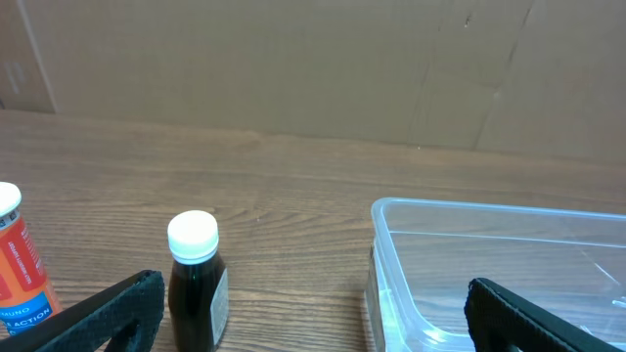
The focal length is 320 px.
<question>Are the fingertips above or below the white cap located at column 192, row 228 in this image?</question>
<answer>below</answer>
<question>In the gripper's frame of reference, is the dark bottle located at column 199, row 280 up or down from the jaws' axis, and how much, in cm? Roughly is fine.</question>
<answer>down 7 centimetres</answer>
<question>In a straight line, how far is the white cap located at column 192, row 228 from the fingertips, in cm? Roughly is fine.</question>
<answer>13 centimetres</answer>
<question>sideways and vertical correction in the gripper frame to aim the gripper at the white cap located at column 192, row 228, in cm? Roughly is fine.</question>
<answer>left 8 centimetres; down 5 centimetres</answer>
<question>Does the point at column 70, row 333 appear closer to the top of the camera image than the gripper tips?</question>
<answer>no</answer>
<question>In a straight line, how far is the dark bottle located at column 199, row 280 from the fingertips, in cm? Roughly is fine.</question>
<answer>13 centimetres</answer>
